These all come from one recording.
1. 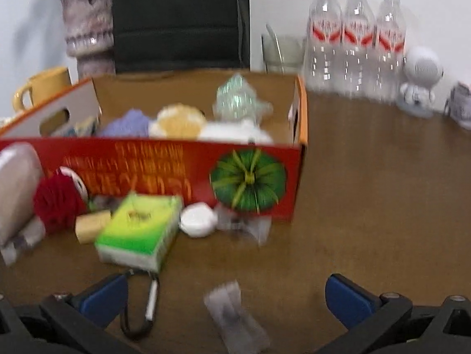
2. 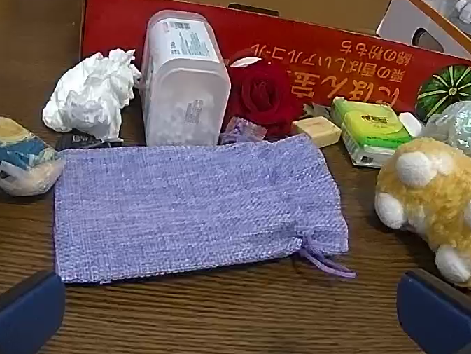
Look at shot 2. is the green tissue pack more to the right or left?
right
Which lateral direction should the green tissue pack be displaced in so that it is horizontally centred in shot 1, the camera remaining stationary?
right
